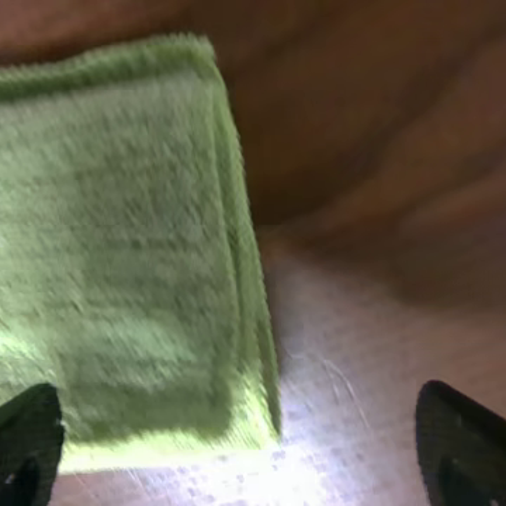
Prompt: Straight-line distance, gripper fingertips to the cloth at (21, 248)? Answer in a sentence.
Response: The distance from the fingertips to the cloth at (21, 248) is 6.8 centimeters.

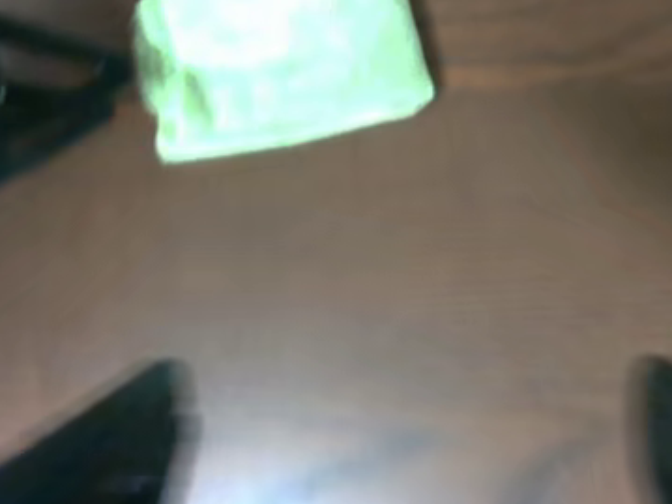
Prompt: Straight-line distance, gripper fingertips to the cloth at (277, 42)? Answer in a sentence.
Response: The distance from the fingertips to the cloth at (277, 42) is 25.4 centimeters.

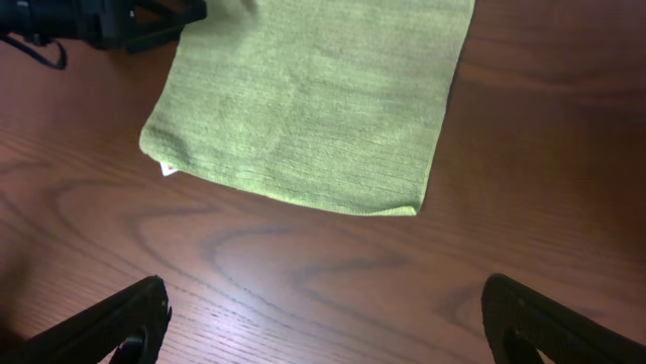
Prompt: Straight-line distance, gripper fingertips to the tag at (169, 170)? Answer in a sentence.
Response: The distance from the fingertips to the tag at (169, 170) is 31.1 centimeters.

